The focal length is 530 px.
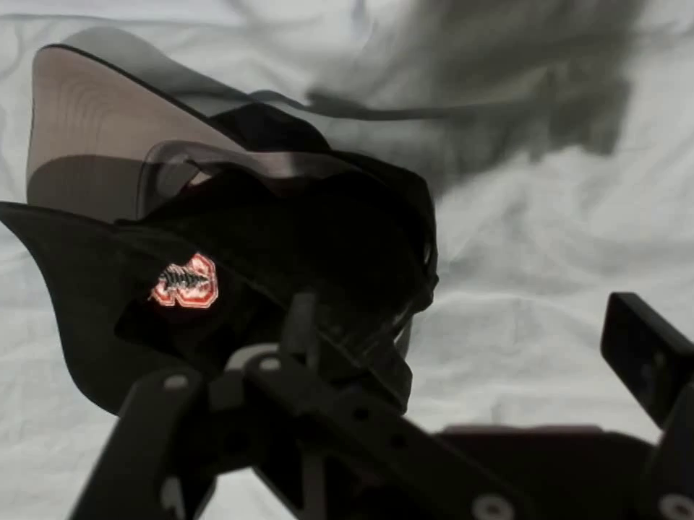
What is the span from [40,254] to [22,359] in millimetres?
115

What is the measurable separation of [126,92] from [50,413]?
27.9 centimetres

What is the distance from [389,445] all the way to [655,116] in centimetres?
26.9

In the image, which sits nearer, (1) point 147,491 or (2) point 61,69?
(1) point 147,491

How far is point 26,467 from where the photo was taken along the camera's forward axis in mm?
450

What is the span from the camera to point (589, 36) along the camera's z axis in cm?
26.8

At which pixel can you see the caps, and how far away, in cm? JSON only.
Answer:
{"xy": [305, 239], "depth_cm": 23.3}

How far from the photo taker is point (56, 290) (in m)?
0.359

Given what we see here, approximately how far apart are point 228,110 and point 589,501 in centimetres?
28.3

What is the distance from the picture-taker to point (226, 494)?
1.381ft

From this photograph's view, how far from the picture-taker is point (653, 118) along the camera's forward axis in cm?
27.6

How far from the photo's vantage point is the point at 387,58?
11.33 inches

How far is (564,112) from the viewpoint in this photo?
11.11 inches

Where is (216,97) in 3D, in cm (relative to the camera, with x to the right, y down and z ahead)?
(-7.5, -9.4, 31.0)

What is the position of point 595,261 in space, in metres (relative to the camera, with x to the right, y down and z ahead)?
(0.146, 0.001, 0.308)

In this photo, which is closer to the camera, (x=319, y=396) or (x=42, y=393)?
(x=319, y=396)

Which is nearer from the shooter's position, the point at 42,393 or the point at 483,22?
the point at 483,22

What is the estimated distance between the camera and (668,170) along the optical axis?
0.284m
